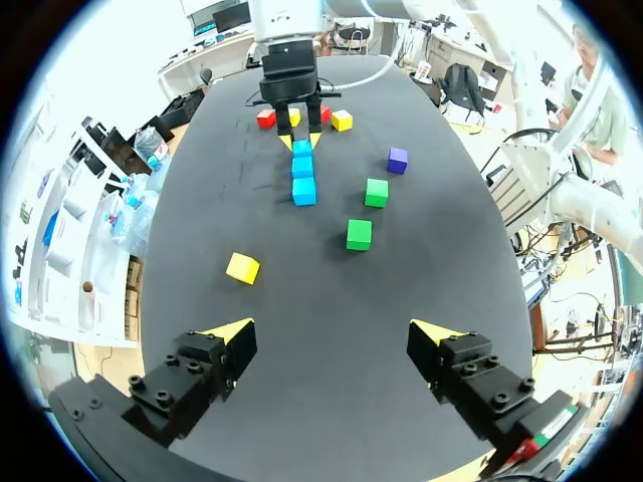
1. How far does the camera sit from the surface at x=373, y=190? Measure in centimeters.
28.6
2. Quick check: how far is the surface at x=373, y=190 from the surface at x=404, y=236? Measure in centimeters.
7.9
3. Would you say the surface at x=404, y=236 sits under 20 cm away from the camera? Write 1 for yes and 0 for no.
0
4. How far away from the viewer does the surface at x=218, y=103 sit? Measure in centimeters.
46.8
